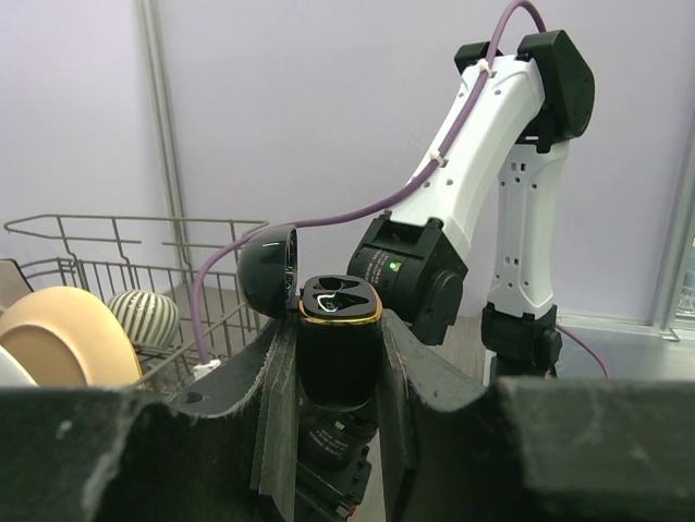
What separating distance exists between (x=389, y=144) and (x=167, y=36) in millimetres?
537

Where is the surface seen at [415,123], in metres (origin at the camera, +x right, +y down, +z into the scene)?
(0.127, -0.256, 0.797)

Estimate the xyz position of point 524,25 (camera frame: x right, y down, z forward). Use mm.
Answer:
(294, -391, 705)

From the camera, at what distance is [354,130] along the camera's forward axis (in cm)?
83.6

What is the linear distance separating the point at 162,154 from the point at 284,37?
382mm

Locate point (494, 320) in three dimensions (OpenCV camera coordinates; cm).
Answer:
(17.7, 7.3, 51.6)

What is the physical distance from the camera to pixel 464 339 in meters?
0.736

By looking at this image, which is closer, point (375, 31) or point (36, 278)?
point (36, 278)

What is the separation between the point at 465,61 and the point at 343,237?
0.539 m

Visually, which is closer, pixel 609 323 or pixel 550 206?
pixel 550 206

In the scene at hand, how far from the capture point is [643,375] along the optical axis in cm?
62.4

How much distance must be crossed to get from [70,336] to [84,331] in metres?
0.012

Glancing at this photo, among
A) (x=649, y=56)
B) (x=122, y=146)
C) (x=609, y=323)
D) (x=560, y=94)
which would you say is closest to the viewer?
(x=560, y=94)

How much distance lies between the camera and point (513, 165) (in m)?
0.441

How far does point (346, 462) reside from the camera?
0.322 m

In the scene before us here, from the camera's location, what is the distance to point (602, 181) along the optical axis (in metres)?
0.732

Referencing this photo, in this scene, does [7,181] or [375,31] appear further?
[375,31]

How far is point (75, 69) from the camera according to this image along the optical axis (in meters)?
0.759

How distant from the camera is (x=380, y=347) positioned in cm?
11.5

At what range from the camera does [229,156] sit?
3.094 ft

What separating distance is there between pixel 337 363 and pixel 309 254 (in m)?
0.828

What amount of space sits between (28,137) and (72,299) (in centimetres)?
47.4

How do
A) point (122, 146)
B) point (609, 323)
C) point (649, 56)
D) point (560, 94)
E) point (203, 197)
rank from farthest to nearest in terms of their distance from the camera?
1. point (203, 197)
2. point (122, 146)
3. point (609, 323)
4. point (649, 56)
5. point (560, 94)
